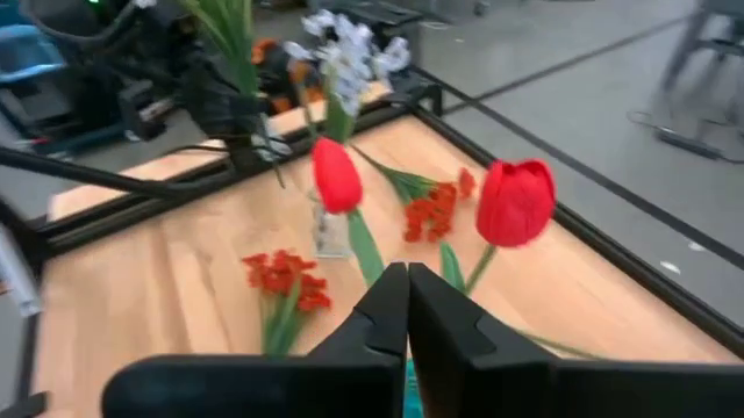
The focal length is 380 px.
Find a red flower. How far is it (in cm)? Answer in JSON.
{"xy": [517, 197], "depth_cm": 16.7}
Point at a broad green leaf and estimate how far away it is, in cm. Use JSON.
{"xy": [360, 237], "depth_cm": 24.0}
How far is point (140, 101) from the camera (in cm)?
36.2
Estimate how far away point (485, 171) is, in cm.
67.6
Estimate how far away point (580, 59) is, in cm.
281.5
